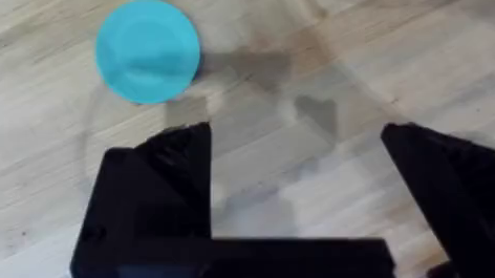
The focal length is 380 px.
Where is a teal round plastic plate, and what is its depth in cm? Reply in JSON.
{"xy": [147, 44], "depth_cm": 42.3}
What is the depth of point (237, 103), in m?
0.433
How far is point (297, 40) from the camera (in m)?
0.434
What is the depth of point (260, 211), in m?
0.436
